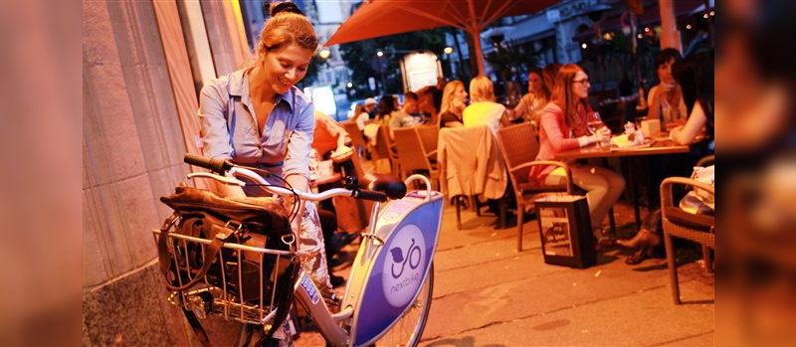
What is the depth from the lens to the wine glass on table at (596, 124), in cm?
618.4
